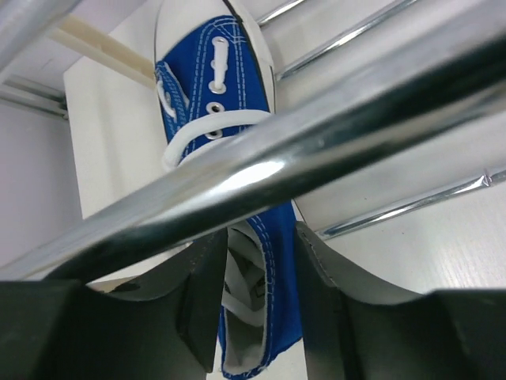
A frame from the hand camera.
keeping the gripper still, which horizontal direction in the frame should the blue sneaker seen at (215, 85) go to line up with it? right
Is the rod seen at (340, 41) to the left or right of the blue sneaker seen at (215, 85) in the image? right
